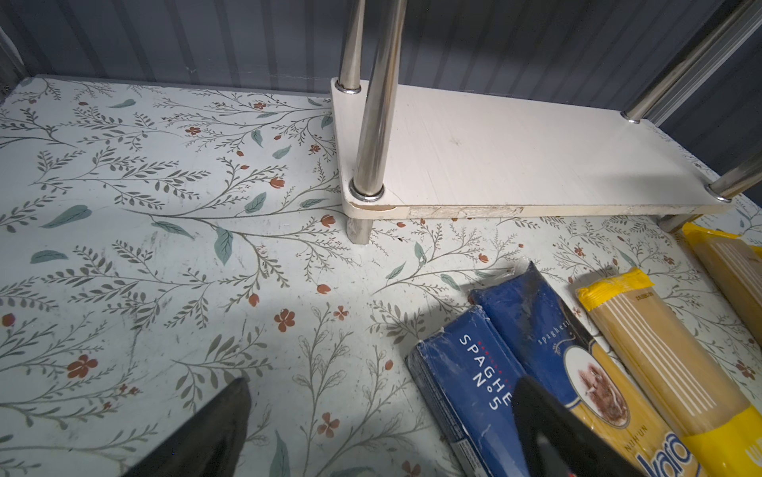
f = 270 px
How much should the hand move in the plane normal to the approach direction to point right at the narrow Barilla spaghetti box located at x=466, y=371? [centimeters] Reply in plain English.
The alignment correction needed for the narrow Barilla spaghetti box located at x=466, y=371 in gripper coordinates is 6.0 cm to the right and 7.1 cm down.
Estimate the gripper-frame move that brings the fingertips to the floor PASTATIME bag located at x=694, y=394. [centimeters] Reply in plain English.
For the jaws to reach the floor PASTATIME bag located at x=694, y=394, they need to travel 26.2 cm to the right, 12.1 cm down and 7.9 cm forward.
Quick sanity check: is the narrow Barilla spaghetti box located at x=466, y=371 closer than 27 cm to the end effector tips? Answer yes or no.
yes
